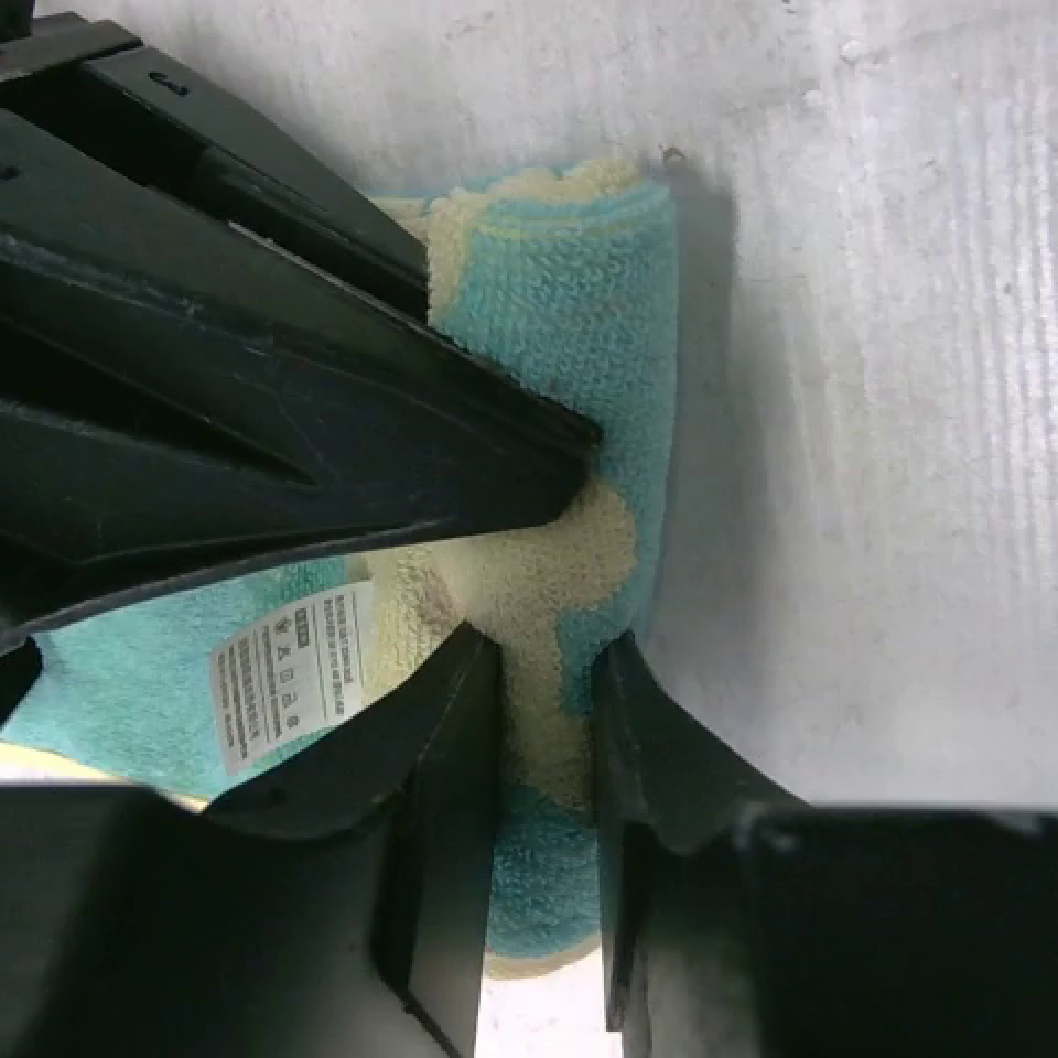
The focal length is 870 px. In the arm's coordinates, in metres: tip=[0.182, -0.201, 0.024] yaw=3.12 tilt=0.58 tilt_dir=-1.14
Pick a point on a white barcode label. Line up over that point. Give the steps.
White barcode label: at (285, 682)
Going straight down, the gripper lands at: (571, 606)
Offset right in the picture ≈ -0.052 m
Offset up in the picture ≈ -0.014 m
Picture right, in the arm's axes = (cos(yaw), sin(yaw)) = (cos(3.12), sin(3.12)) = (-1.000, 0.022)
Picture up, in the arm's axes = (-sin(yaw), cos(yaw)) = (-0.022, -1.000)
Move = offset right × picture right + offset up × picture up = -0.052 × (-1.000, 0.022) + (-0.014) × (-0.022, -1.000) = (0.052, 0.013) m
New position = tip + move = (0.182, -0.201) + (0.052, 0.013) = (0.234, -0.188) m
Distance to move = √(0.052² + 0.013²) = 0.054 m
Lined up before the move (within 0.02 m)? 0.054 ≥ 0.02, so no
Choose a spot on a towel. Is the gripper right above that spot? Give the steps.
Towel: at (554, 270)
Going straight down, the gripper lands at: (571, 606)
Offset right in the picture ≈ 0.007 m
Offset up in the picture ≈ 0.062 m
Picture right, in the arm's axes = (cos(yaw), sin(yaw)) = (cos(3.12), sin(3.12)) = (-1.000, 0.022)
Picture up, in the arm's axes = (-sin(yaw), cos(yaw)) = (-0.022, -1.000)
Move = offset right × picture right + offset up × picture up = 0.007 × (-1.000, 0.022) + 0.062 × (-0.022, -1.000) = (-0.008, -0.062) m
New position = tip + move = (0.182, -0.201) + (-0.008, -0.062) = (0.174, -0.263) m
Distance to move = √((-0.008)² + (-0.062)²) = 0.063 m
Lined up (within 0.02 m)? 0.063 ≥ 0.02, so no
